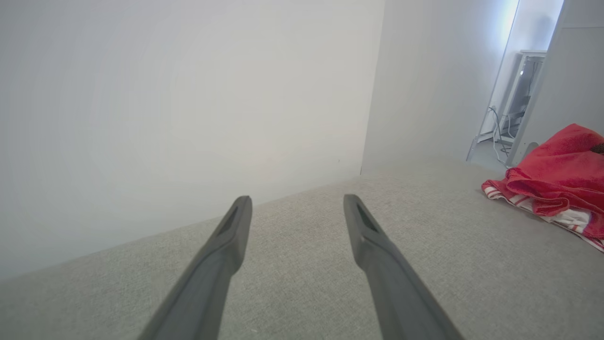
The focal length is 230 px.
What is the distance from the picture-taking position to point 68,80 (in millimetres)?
328

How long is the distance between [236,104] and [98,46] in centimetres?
22.7

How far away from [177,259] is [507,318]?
32.5 centimetres

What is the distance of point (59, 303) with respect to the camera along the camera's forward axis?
0.20 meters

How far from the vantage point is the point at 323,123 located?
0.61 metres

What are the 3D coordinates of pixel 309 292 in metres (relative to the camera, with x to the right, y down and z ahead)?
(0.011, 0.119, 0.210)

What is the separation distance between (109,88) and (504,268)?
57.9 centimetres

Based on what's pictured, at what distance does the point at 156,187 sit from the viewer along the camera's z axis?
1.428 feet

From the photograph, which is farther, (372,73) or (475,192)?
(372,73)

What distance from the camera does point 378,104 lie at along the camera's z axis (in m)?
0.71

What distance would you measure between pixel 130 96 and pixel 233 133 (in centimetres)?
18.7

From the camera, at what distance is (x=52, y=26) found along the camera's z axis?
30.2 centimetres

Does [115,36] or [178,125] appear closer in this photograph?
[115,36]

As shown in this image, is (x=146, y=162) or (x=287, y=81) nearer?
(x=146, y=162)

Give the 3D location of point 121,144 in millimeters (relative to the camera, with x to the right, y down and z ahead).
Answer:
(-297, -30, 386)

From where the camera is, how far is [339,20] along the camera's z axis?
54.4 centimetres

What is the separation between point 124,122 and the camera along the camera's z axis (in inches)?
14.98

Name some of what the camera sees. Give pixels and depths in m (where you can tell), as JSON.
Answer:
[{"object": "garment", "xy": [557, 175]}, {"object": "white wall", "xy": [188, 94], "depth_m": 0.422}]
